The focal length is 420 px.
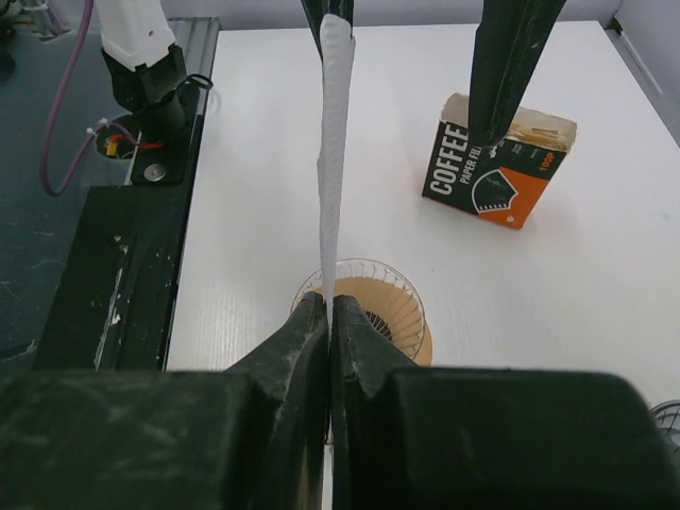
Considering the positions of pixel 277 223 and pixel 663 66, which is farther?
pixel 663 66

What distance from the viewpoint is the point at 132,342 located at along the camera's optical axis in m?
0.449

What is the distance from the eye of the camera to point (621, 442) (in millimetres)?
30

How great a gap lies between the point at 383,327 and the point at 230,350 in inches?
7.31

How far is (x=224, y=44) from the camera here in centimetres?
72.5

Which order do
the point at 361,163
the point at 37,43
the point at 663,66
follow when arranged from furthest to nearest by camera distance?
the point at 37,43, the point at 663,66, the point at 361,163

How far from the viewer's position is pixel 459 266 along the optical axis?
1.639 feet

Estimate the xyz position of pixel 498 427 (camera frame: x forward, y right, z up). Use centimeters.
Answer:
(3.0, 1.2, -1.3)

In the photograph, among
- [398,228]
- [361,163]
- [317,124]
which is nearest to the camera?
[398,228]

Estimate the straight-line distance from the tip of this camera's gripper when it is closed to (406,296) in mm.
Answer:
223

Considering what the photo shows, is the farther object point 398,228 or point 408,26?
point 408,26

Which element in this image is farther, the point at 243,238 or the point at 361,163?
the point at 361,163

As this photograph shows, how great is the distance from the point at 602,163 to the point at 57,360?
0.729m

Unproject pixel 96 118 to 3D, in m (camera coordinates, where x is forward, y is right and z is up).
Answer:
(0.626, -0.365, 0.202)

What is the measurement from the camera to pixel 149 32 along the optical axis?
45.2 centimetres

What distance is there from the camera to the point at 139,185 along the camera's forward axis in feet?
1.832

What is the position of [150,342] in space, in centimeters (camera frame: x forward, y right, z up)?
(45.0, -20.3, -9.9)

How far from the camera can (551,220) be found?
1.751ft

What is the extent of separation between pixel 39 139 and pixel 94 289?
0.940 feet

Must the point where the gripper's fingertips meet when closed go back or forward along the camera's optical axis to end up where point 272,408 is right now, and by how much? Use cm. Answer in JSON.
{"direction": "back", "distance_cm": 10.7}

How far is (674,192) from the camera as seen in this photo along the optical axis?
558 millimetres

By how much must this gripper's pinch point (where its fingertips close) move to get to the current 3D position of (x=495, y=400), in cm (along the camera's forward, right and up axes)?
(-11.8, 1.5, 0.7)

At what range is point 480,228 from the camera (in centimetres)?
52.7

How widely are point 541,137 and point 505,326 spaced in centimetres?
20.7

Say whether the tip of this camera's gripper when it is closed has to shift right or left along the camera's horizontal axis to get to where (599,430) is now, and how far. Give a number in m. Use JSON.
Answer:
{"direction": "right", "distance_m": 0.022}

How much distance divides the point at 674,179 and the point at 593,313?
265mm

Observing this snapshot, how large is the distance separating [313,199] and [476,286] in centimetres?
23.1
